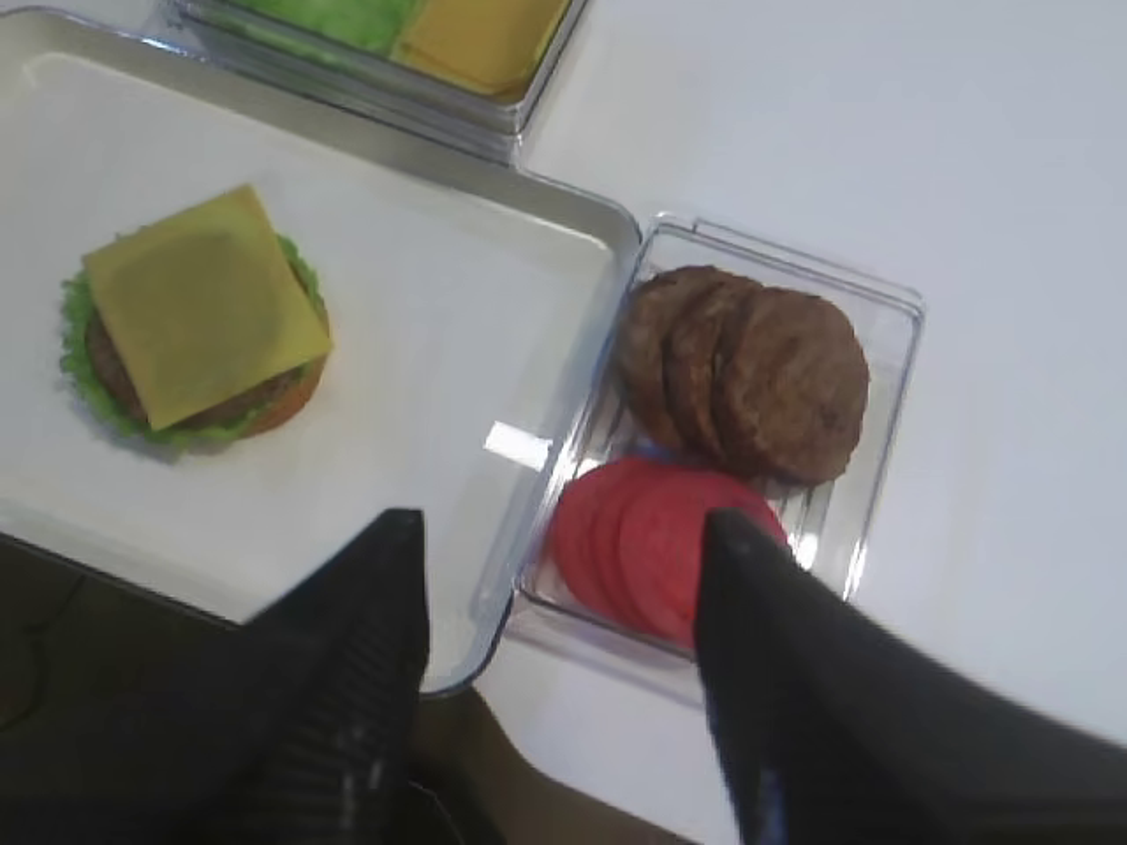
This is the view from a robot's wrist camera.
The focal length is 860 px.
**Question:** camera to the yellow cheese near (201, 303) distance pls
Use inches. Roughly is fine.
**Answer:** Around 15 inches.

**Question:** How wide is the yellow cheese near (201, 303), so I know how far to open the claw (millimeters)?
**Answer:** Around 79 millimeters.

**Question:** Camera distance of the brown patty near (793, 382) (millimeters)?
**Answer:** Around 390 millimeters.

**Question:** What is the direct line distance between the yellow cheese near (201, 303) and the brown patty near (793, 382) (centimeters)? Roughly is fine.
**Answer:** Around 27 centimeters.

